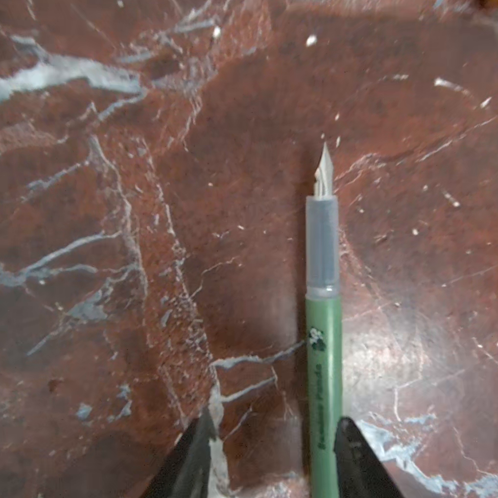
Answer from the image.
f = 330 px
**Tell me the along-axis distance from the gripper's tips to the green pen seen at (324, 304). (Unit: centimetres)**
Approximately 2.4 centimetres.

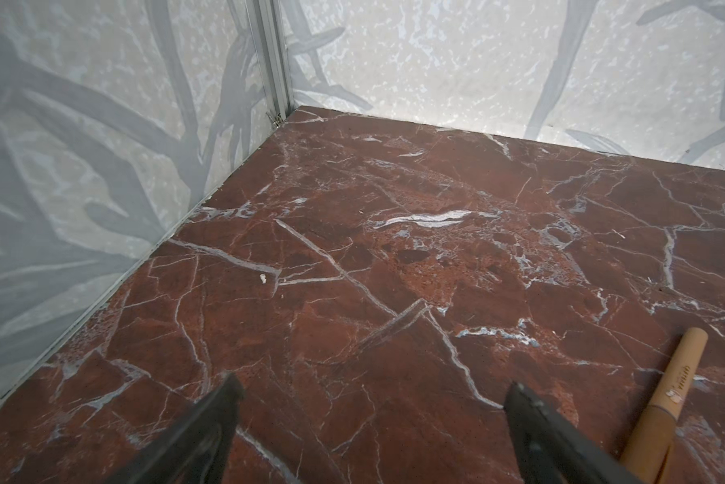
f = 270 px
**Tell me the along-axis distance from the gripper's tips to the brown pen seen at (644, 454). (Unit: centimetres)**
Approximately 1.6 centimetres.

